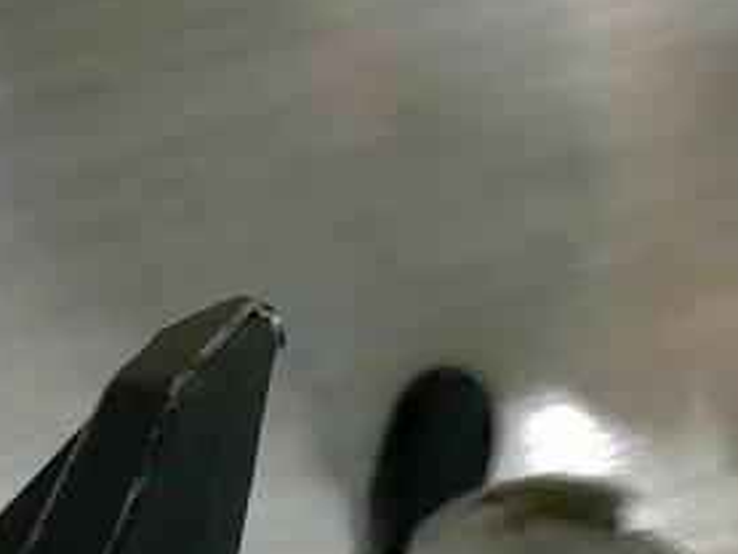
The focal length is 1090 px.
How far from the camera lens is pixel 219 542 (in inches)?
3.85

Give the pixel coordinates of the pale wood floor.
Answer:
(555, 17)

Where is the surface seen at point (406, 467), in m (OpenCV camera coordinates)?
(0.022, 0.106, 0.626)

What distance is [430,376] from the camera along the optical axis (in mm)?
648

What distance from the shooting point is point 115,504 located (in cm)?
8.0

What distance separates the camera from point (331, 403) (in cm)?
64.8

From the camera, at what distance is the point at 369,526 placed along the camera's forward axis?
649 millimetres

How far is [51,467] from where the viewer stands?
85mm

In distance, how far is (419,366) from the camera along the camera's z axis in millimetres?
650

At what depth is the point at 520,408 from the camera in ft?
2.13

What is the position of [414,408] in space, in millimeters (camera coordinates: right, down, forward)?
(27, 76, 640)
